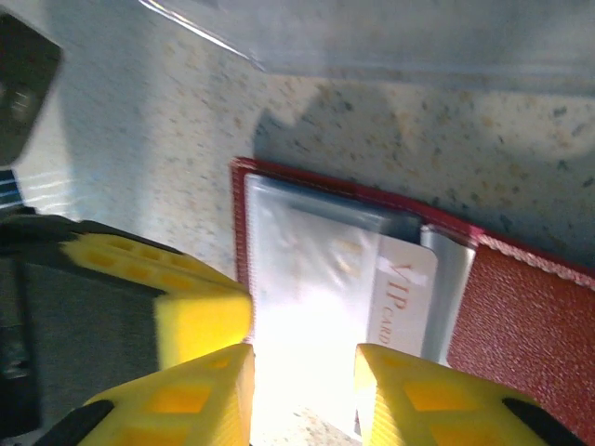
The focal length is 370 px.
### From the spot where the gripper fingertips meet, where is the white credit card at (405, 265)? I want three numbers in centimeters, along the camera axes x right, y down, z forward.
(3.0, -2.3, 1.3)

